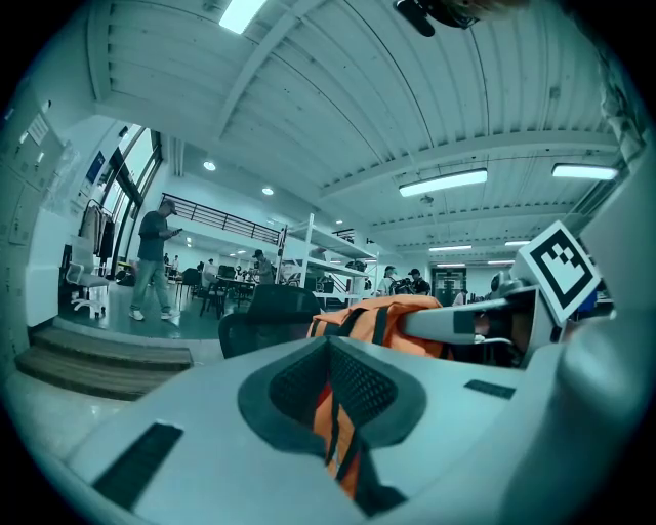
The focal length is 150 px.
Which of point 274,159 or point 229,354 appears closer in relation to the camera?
point 229,354

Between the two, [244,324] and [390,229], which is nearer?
[244,324]

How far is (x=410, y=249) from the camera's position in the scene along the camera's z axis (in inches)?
183.58

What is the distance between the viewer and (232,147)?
1.555 meters

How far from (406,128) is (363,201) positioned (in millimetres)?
1703

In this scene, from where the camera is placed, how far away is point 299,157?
1.988m

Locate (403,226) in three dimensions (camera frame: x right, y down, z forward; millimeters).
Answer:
(1873, -873, 3534)

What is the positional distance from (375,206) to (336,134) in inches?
72.10

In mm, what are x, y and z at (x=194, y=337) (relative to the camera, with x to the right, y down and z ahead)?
(-1579, 910, 1389)

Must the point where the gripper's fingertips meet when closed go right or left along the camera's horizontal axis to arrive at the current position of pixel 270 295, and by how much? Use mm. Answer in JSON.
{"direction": "left", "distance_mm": 243}

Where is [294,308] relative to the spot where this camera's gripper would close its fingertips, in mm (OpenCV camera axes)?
(-155, 158, 564)

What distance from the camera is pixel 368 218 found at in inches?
146.14

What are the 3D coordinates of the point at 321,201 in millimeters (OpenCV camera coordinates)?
(-111, -1132, 2798)

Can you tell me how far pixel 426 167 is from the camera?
1.799 m

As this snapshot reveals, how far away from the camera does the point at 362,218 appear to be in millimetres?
3750

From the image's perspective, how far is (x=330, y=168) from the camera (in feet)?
7.170

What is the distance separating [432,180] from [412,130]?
660mm

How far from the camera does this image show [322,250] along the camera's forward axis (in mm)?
2919

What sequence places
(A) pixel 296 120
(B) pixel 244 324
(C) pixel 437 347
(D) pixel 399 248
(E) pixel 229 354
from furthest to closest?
1. (D) pixel 399 248
2. (A) pixel 296 120
3. (B) pixel 244 324
4. (E) pixel 229 354
5. (C) pixel 437 347

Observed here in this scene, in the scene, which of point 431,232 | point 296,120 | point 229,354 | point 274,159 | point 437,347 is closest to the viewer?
point 437,347

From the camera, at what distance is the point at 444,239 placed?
13.209 ft

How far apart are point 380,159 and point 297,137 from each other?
1.142 metres

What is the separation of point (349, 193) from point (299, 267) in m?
1.795

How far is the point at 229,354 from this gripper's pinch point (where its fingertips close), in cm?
56.2

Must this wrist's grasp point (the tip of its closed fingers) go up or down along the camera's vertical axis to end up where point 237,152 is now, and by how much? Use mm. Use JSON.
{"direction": "up", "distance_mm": 1507}

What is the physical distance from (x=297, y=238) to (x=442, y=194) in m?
2.688

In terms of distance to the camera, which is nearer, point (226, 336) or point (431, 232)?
point (226, 336)
